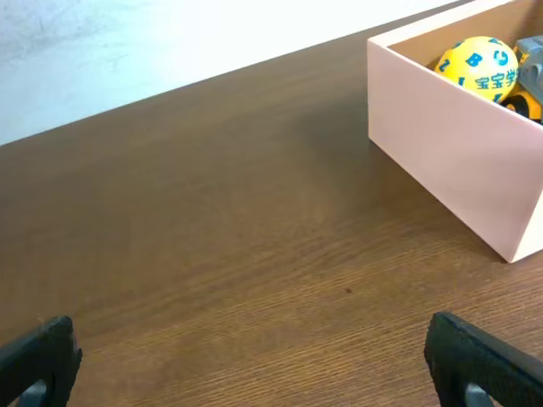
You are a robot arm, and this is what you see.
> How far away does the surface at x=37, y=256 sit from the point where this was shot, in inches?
about 14.0 in
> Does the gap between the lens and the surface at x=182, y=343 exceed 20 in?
nope
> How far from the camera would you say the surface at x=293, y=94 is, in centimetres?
about 49.4 cm
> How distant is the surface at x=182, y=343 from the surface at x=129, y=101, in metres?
about 0.449 m
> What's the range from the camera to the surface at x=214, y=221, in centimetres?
about 34.5 cm
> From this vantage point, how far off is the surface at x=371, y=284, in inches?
about 10.5 in
